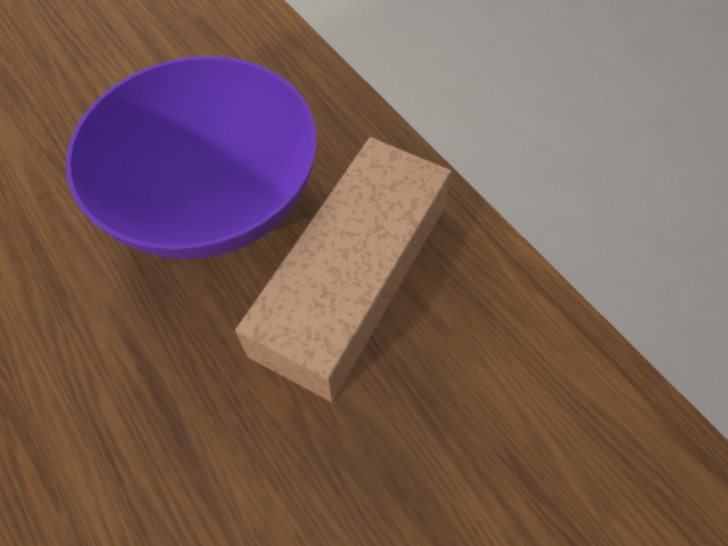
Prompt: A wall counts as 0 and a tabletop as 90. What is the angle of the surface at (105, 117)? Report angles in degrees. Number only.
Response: 14

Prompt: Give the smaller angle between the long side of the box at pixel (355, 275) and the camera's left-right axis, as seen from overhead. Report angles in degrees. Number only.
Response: 62

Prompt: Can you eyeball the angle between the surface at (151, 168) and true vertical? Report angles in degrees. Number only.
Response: 52

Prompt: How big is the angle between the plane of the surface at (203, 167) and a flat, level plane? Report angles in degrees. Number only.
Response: 0

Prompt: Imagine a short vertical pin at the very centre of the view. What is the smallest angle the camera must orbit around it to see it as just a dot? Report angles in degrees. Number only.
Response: 29

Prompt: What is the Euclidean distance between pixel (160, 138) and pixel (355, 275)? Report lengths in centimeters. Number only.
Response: 21.0

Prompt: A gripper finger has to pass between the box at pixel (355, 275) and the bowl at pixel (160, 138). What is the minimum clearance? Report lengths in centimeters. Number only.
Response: 1.6

